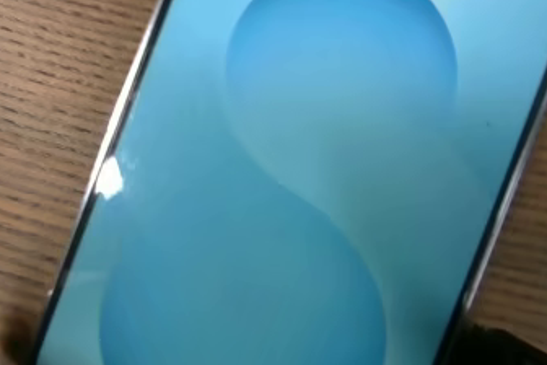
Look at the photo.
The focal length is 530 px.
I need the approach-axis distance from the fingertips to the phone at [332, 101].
2.0 centimeters
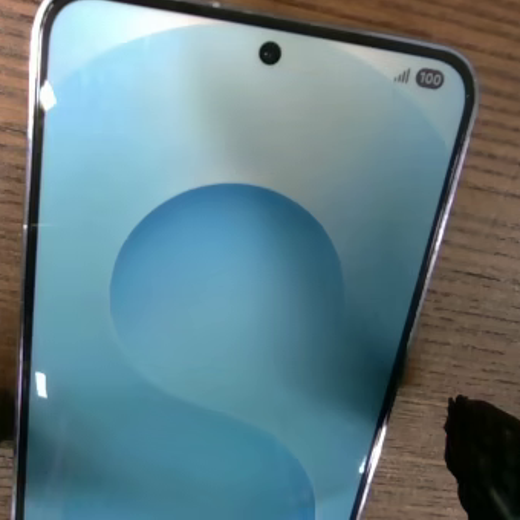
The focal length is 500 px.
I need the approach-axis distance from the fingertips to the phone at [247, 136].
1.2 centimeters
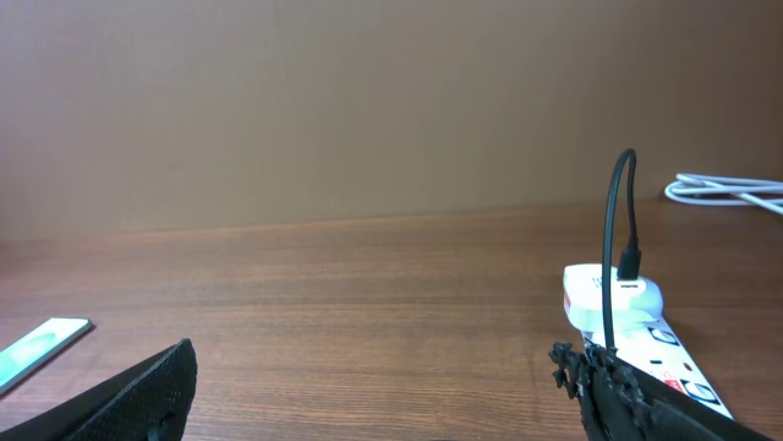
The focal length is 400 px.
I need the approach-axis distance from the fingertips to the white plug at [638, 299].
18.6 centimeters
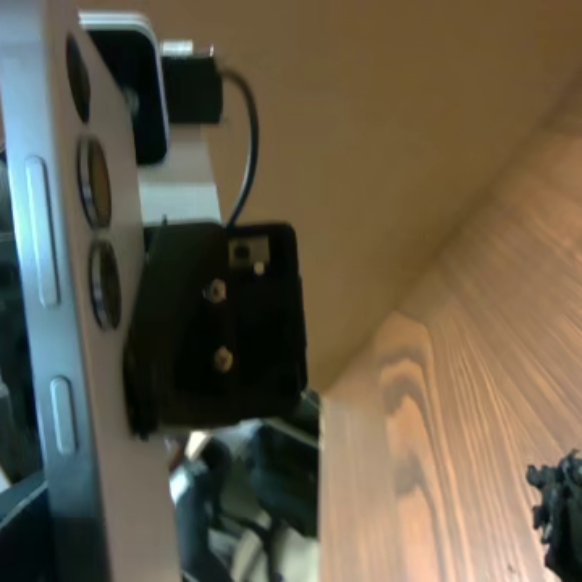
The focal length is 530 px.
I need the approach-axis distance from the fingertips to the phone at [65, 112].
0.6 centimeters
